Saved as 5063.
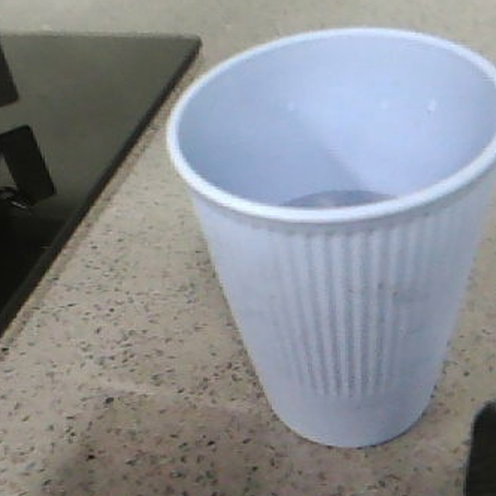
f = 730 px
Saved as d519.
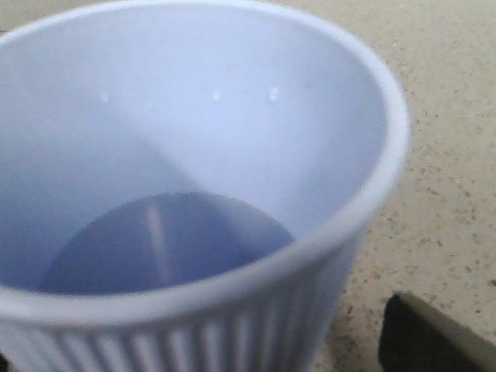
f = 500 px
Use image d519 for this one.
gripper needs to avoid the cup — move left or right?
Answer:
right
